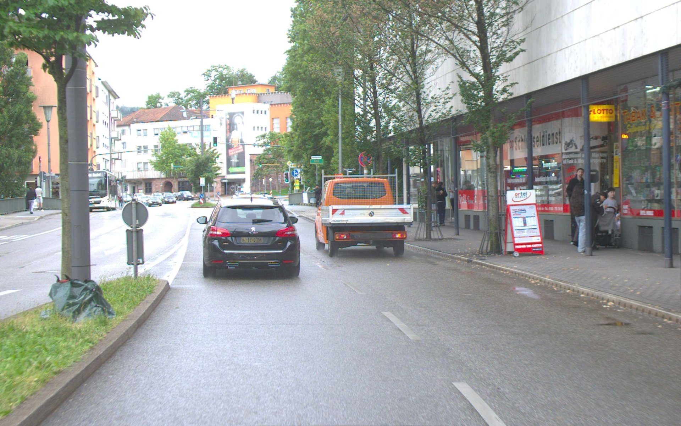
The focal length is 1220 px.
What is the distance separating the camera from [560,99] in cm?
2786

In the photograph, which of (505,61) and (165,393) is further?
(505,61)

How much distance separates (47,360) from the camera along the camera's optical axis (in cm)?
953

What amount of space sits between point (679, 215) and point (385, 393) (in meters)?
17.0

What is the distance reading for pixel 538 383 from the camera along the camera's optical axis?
1008 centimetres

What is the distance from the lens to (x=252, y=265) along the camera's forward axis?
20992mm

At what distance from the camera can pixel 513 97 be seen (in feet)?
104

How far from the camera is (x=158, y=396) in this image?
30.7ft

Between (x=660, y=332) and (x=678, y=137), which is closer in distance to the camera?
(x=660, y=332)

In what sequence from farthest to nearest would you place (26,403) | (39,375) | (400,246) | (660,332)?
(400,246), (660,332), (39,375), (26,403)

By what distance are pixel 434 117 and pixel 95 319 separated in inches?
960

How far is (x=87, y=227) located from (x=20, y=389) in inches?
260

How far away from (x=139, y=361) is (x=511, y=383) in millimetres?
3417

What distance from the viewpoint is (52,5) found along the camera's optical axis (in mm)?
12051

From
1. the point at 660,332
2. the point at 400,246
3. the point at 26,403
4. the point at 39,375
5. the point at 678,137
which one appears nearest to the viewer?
the point at 26,403

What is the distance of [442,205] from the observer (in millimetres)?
43009

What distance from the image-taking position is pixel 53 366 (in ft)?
31.1

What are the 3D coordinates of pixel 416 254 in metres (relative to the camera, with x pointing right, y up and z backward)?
(1.87, -1.08, -28.98)

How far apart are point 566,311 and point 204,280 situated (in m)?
7.19

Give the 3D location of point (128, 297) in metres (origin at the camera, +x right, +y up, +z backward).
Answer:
(-2.73, -1.15, -15.83)

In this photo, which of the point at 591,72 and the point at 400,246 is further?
the point at 400,246

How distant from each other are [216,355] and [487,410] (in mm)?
3477

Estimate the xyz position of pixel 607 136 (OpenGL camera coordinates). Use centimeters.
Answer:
(698, 186, -3151)
